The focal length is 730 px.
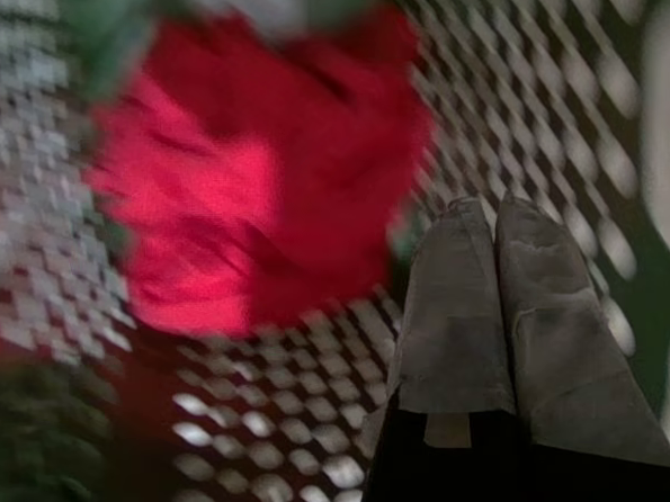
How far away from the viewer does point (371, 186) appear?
1.556 feet

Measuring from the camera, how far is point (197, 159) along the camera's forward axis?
1.489 feet

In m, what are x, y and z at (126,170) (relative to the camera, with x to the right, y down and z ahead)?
(-0.126, -0.050, 0.465)

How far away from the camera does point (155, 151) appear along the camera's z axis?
0.461 meters

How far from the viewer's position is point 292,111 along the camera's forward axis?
1.448 feet

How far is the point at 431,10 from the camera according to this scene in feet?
1.387

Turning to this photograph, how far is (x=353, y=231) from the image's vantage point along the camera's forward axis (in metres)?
0.486

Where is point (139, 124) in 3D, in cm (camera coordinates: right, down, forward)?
(-11.8, -7.8, 46.2)

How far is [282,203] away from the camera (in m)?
0.463

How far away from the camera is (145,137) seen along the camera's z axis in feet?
1.515

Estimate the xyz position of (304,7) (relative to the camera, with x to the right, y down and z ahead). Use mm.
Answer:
(-19, -160, 480)

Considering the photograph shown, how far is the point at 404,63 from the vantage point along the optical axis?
46.3cm
